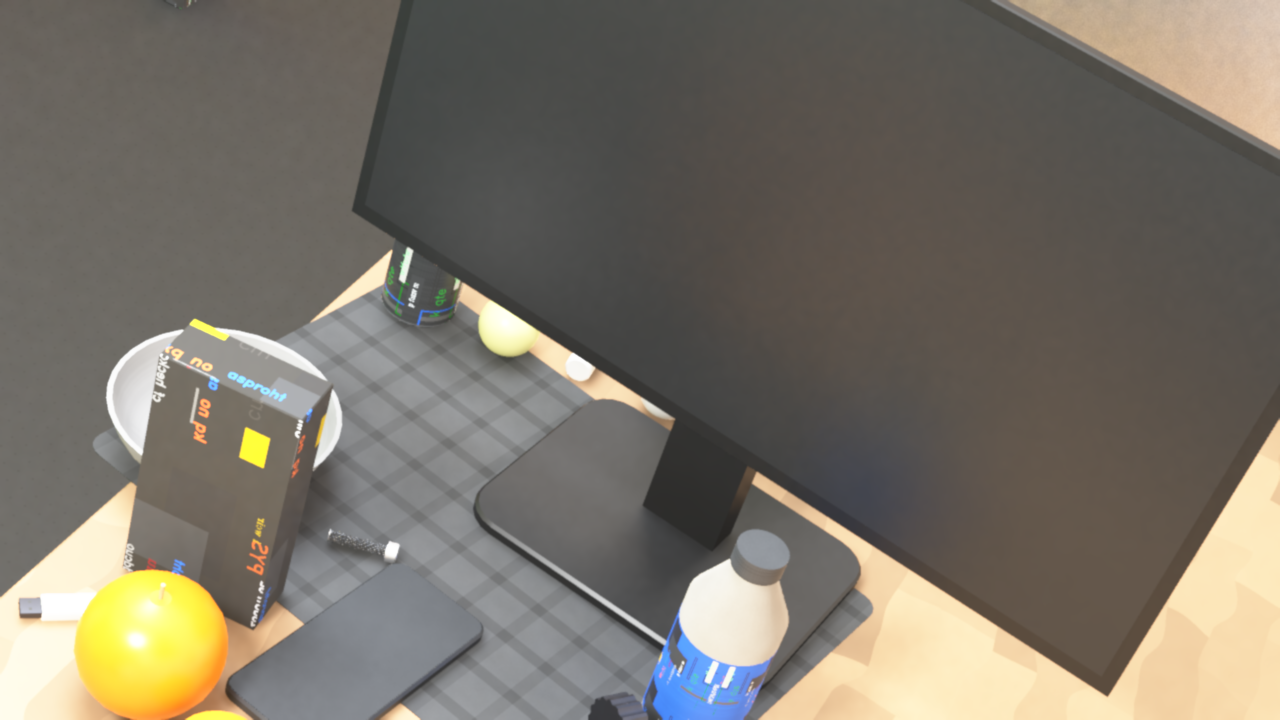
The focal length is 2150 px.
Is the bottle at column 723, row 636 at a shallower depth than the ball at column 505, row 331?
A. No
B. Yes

B. Yes

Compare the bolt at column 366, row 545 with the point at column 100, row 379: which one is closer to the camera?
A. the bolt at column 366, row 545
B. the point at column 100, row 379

A. the bolt at column 366, row 545

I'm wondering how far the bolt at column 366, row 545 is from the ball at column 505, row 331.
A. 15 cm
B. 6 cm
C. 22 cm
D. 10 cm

C. 22 cm

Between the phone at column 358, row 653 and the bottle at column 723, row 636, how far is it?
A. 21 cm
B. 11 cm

A. 21 cm

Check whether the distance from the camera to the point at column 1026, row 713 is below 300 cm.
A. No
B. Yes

B. Yes

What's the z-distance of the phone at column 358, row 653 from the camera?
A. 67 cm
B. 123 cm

B. 123 cm

